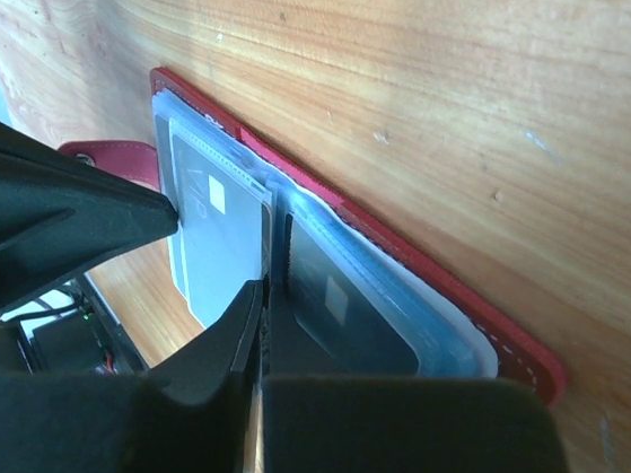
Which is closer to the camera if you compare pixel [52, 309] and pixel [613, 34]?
pixel [613, 34]
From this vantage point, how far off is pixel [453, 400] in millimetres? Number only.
33
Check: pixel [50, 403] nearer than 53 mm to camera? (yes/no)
yes
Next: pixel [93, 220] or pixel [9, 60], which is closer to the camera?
pixel [93, 220]
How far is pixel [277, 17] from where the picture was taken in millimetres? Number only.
114
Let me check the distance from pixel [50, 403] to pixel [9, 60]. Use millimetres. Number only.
501
